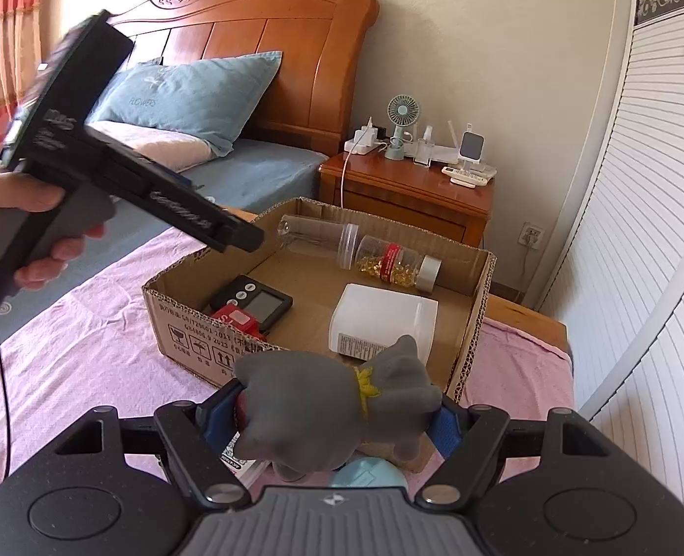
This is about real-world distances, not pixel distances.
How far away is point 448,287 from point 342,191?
62.2cm

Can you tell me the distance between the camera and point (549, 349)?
1.209ft

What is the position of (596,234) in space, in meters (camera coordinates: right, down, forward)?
(0.734, -0.137, 0.876)

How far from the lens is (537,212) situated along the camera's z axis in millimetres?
1173

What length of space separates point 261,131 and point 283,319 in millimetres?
1032

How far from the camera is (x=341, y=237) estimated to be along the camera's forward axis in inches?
16.12

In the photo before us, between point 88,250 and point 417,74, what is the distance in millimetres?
1098

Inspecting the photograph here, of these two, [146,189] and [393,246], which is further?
[393,246]

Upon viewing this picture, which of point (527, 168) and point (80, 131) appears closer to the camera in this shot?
point (80, 131)

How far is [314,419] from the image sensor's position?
104 mm

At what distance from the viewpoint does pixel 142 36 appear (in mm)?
1257

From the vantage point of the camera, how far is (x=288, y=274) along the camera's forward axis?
0.41 meters

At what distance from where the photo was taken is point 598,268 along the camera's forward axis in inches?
31.66

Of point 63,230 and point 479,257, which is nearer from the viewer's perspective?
point 63,230

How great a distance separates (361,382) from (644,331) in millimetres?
584

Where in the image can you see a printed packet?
(235,455)

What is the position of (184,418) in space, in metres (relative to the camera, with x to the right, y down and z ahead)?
(-0.039, 0.034, 0.080)

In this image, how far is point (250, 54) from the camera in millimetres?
1095
